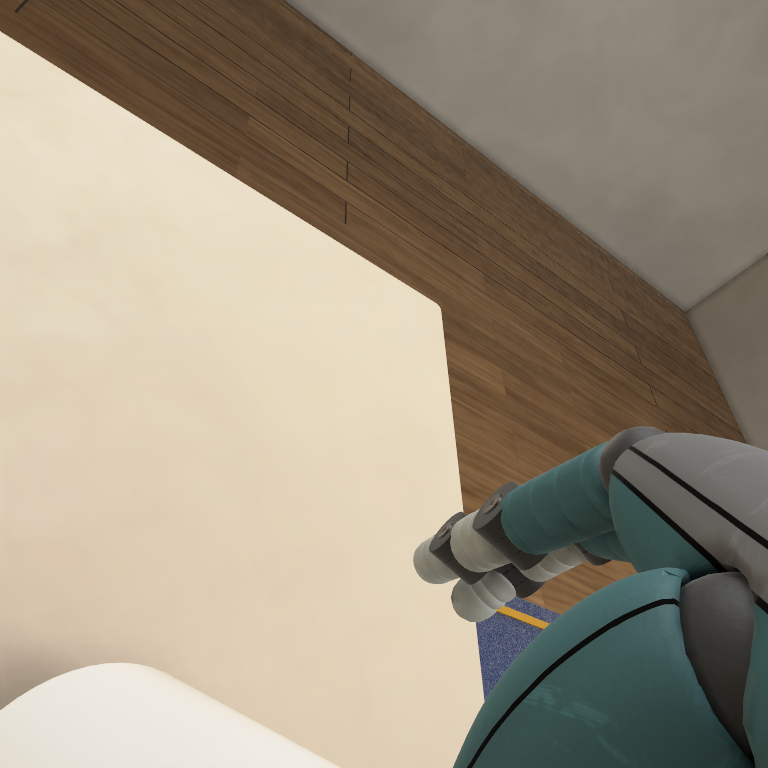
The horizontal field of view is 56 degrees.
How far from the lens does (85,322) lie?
31.7 centimetres

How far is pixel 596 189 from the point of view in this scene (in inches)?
158.19

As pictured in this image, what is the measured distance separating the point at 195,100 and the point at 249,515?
225.7cm

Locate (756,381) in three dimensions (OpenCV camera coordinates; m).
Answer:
(2.082, -0.014, 4.037)

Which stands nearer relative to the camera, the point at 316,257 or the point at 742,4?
the point at 316,257

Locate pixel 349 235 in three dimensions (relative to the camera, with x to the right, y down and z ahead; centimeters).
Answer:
(-11.6, -49.9, 242.6)

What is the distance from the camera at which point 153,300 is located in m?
0.352

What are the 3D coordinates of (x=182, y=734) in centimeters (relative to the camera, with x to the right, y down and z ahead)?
(-4.3, 7.5, 15.5)

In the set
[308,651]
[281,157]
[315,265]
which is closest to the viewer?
[308,651]

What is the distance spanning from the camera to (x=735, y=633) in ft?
0.224

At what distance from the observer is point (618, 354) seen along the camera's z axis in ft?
11.259

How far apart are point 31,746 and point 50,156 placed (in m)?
0.295

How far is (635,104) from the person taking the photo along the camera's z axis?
366.8 cm

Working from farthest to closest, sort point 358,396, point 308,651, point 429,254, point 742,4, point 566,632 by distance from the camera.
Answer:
point 742,4
point 429,254
point 358,396
point 308,651
point 566,632

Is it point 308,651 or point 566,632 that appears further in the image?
point 308,651

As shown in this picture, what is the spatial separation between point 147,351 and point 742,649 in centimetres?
30.2

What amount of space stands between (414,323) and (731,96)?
151.93 inches

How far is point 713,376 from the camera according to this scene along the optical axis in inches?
167.20

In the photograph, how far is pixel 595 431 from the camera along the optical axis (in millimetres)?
2782

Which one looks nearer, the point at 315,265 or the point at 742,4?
the point at 315,265

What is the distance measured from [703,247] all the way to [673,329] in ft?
1.745

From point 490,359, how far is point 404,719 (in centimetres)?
230.2

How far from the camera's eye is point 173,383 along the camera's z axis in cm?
33.0
